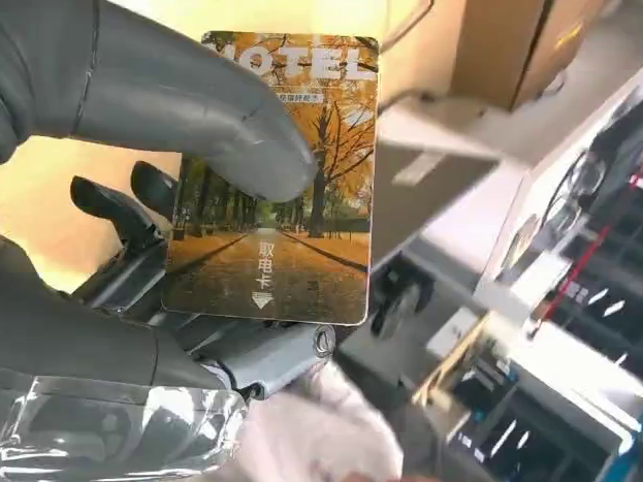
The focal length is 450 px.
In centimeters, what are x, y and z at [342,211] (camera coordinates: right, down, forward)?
(0.5, -0.8, 12.1)

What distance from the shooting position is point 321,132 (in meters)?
0.122

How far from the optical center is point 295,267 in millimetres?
119

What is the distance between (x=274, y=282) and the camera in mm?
119

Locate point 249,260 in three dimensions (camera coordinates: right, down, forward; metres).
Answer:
(-0.020, 0.005, 0.119)

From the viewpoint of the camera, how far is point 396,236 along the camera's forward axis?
1.222ft

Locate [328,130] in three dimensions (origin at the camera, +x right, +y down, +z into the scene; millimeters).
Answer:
(2, -30, 123)

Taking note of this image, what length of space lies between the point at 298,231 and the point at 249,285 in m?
0.020

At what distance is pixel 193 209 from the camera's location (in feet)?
0.401

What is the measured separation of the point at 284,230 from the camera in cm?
12.0

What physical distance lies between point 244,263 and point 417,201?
12.39 inches

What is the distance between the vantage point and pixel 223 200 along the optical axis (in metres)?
0.122

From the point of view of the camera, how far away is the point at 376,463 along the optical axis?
97.0 centimetres

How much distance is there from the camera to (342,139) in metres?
0.123
